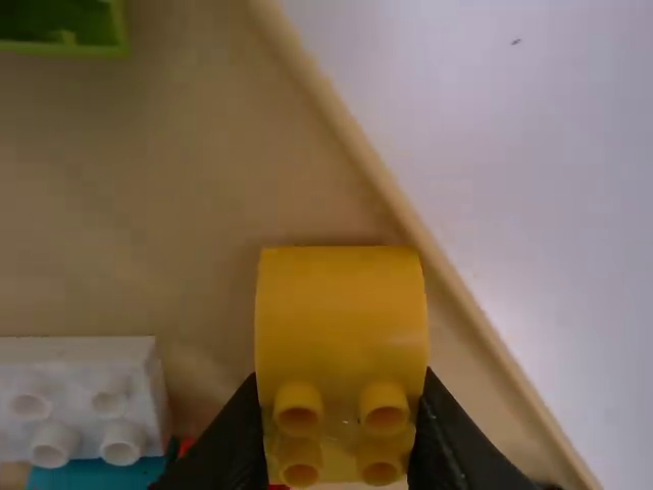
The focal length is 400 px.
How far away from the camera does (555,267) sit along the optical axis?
0.341ft

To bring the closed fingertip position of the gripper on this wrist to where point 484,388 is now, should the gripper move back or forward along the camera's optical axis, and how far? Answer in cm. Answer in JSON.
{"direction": "forward", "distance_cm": 2.5}

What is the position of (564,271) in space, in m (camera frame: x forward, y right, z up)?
(0.105, 0.061, -0.006)

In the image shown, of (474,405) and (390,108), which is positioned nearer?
(390,108)

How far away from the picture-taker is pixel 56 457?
0.314ft

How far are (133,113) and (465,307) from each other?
0.09 meters

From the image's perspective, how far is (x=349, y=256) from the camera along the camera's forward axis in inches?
3.31

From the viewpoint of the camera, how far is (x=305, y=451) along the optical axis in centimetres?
8.0

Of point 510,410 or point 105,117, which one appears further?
point 510,410

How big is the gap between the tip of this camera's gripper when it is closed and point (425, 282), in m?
0.04

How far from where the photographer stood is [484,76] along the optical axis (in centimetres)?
8.1

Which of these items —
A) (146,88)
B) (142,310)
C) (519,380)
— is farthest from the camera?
(519,380)

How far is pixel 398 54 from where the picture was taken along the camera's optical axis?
78 mm

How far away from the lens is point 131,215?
87 mm

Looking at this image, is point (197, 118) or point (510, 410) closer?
point (197, 118)

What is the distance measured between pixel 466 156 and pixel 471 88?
0.01 metres

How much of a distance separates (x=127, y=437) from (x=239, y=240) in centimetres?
5.6

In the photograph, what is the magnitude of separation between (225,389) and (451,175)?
0.08m

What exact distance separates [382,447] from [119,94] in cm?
8.7

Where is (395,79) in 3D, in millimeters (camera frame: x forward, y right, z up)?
(80, 12, 34)

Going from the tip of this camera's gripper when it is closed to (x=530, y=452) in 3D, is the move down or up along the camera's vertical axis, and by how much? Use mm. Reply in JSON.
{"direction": "down", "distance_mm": 35}

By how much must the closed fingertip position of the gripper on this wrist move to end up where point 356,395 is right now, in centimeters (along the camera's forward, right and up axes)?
(-1.9, 0.4, 0.6)

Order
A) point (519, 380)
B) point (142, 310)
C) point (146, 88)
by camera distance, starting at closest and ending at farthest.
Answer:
point (146, 88), point (142, 310), point (519, 380)

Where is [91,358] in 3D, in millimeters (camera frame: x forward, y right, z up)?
(93, -57, -26)

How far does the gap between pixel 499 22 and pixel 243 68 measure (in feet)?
0.17

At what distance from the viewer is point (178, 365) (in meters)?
0.11

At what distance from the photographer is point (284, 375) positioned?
75mm
